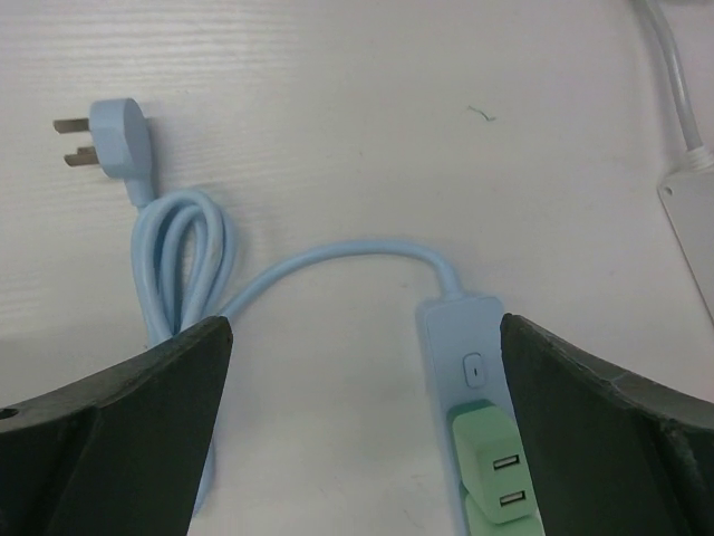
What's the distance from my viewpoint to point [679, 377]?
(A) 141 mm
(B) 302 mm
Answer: (B)
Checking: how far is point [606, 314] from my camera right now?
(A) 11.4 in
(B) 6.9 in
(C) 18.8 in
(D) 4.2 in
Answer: (A)
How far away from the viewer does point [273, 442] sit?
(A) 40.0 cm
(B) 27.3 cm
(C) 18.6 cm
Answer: (B)
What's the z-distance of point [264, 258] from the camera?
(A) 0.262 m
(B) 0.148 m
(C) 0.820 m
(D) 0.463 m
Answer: (A)
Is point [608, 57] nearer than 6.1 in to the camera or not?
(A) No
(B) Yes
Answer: (A)
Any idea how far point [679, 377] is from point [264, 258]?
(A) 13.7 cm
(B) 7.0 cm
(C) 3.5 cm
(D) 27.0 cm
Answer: (D)
